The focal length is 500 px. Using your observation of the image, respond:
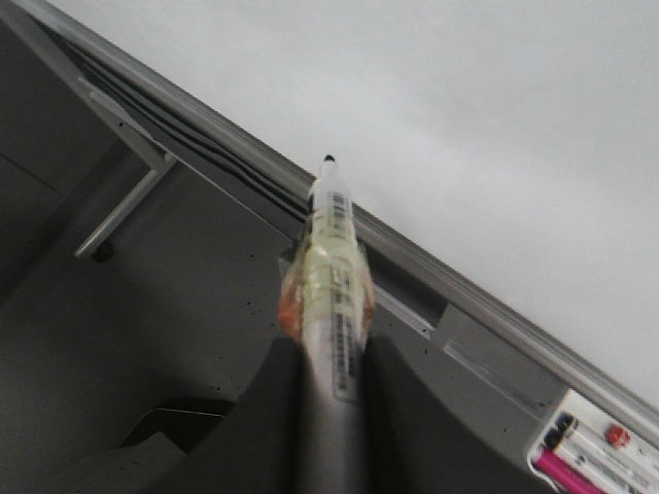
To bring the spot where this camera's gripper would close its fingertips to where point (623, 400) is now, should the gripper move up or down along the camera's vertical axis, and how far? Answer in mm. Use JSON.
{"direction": "down", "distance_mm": 52}

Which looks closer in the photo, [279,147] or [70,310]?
[279,147]

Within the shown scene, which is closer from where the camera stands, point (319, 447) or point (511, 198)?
point (319, 447)

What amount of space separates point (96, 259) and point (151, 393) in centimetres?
35.9

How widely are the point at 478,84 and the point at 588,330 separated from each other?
13.4cm

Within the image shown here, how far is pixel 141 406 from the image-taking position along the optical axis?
111.7cm

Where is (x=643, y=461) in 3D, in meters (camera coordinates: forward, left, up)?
(0.377, -0.230, -0.168)

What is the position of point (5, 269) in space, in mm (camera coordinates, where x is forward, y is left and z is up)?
(1178, 760, -76)

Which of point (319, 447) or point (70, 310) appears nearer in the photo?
point (319, 447)

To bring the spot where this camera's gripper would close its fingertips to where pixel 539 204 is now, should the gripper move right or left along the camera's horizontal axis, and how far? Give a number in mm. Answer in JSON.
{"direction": "right", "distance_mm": 96}

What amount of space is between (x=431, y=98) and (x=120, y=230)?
3.812 feet

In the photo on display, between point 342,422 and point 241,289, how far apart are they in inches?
43.56

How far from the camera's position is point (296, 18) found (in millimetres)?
268

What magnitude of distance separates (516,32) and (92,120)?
3.360ft

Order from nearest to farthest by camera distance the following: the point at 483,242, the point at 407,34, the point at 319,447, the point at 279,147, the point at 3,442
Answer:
the point at 319,447 < the point at 407,34 < the point at 483,242 < the point at 279,147 < the point at 3,442

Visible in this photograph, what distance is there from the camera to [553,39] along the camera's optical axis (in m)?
0.203

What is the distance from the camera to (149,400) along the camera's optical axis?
1.120 metres

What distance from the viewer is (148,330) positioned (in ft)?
3.843

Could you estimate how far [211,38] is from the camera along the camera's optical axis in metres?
0.310

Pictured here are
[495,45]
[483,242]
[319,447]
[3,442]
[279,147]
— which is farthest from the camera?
[3,442]

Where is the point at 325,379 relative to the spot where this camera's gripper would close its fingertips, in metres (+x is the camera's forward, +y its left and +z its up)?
(-0.016, 0.002, 0.003)

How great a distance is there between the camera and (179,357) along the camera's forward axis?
45.04 inches

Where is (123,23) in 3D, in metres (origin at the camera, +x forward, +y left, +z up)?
(0.349, 0.145, 0.146)

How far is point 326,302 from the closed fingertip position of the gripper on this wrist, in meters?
0.017

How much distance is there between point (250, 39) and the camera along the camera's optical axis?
294mm

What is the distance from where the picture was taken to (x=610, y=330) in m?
0.249

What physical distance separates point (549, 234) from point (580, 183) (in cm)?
3.0
